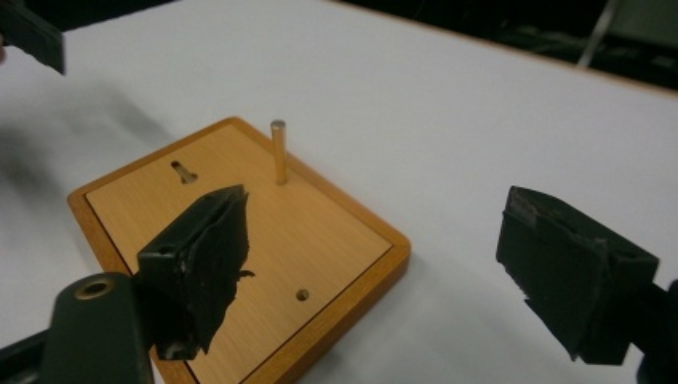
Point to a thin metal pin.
(277, 151)
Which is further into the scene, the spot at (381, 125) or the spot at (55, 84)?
the spot at (55, 84)
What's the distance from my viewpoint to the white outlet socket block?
white outlet socket block not found
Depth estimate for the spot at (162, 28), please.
45.6 cm
